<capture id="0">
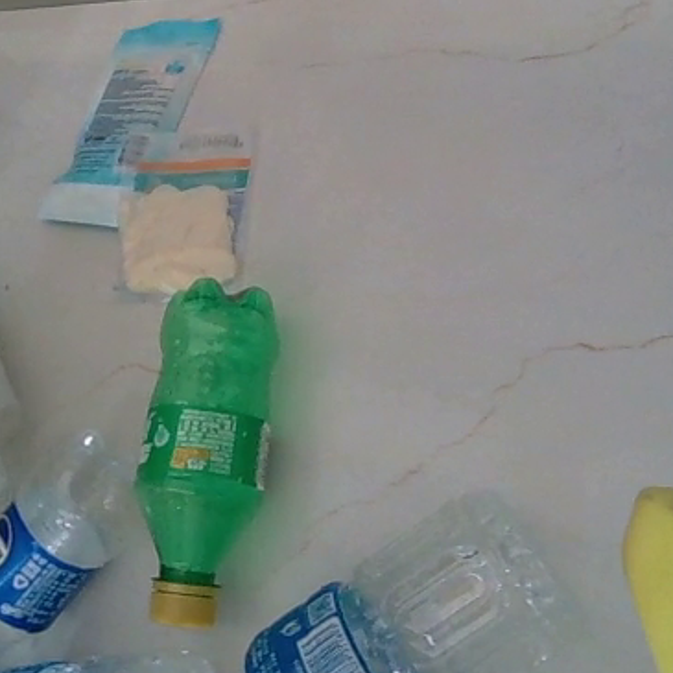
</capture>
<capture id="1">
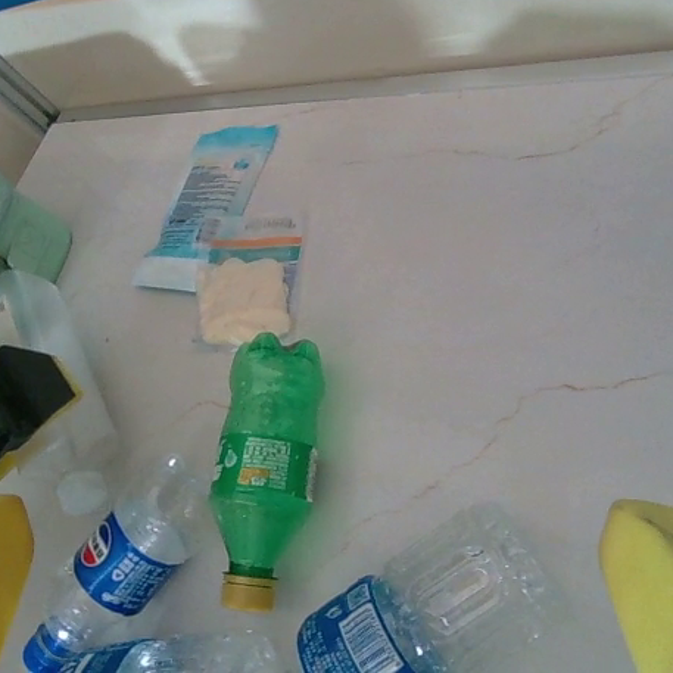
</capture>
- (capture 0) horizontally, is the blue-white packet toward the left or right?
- Left
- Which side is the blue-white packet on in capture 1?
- Left
